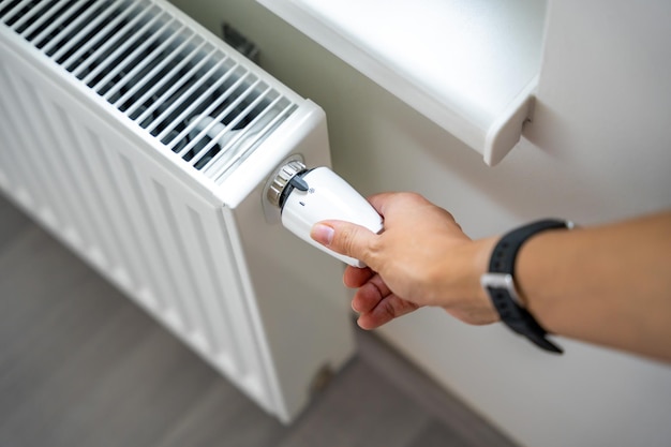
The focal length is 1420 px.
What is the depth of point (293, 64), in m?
1.121
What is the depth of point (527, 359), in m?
1.222
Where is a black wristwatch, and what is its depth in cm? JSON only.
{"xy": [507, 287], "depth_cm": 85.5}
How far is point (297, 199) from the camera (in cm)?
101.4
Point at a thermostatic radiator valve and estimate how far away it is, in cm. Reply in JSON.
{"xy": [318, 203], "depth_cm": 100.5}
